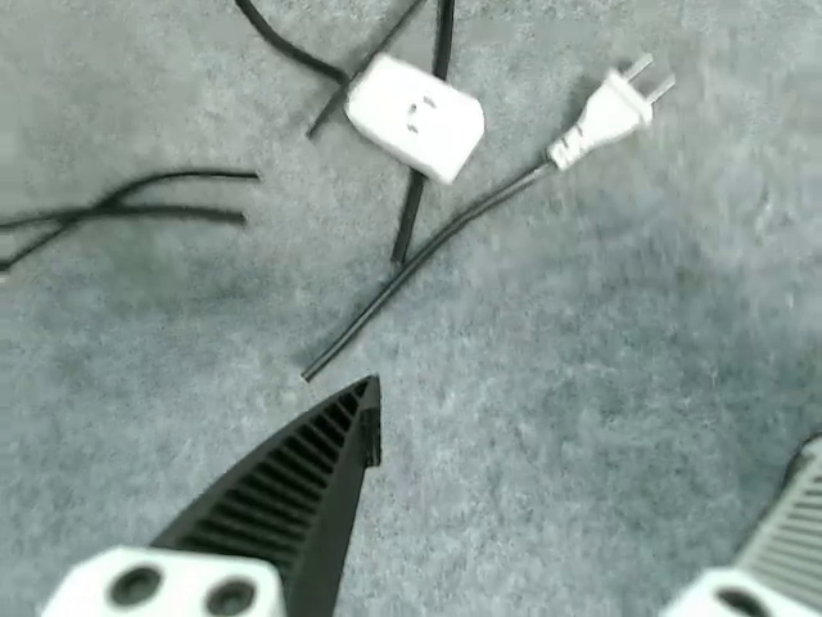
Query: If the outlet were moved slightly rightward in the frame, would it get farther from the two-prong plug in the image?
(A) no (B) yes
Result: A
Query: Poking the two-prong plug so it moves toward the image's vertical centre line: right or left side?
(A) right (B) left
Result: A
